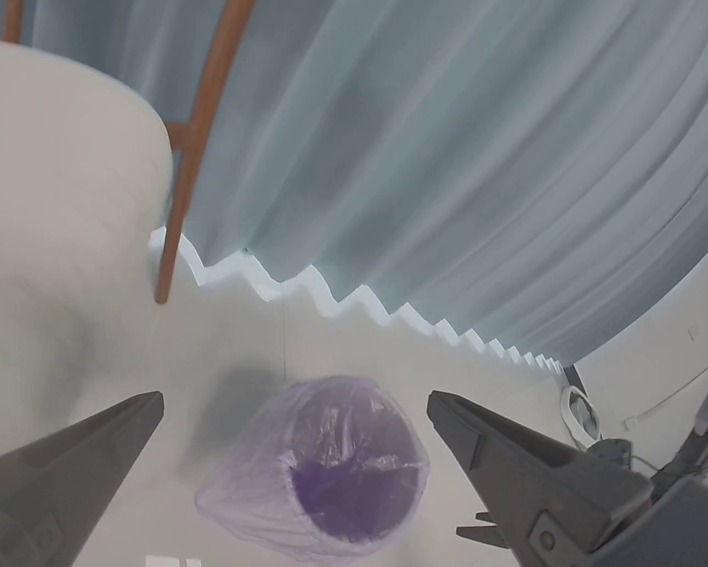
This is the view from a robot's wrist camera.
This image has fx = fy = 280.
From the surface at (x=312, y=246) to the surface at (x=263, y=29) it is 0.465 m.
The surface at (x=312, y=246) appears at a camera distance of 0.674 m.
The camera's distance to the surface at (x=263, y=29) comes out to 0.330 m.
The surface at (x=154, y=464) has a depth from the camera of 0.344 m.
